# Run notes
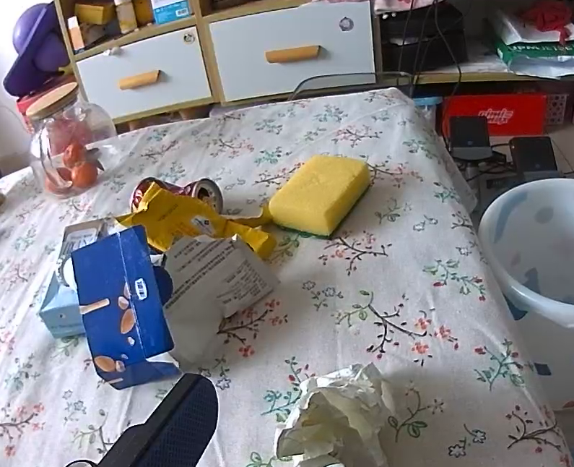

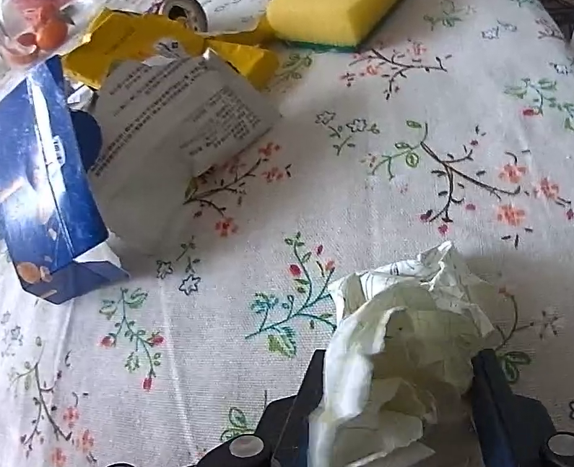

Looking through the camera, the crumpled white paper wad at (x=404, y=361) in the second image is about 9.1 cm away.
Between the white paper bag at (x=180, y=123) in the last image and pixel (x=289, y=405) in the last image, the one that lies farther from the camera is the white paper bag at (x=180, y=123) in the last image.
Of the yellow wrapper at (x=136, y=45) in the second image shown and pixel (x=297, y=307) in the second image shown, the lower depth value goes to pixel (x=297, y=307) in the second image shown.
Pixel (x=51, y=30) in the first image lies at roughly 102.8 cm from the camera.
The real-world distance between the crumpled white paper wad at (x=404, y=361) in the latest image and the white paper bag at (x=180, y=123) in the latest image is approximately 14.5 cm.
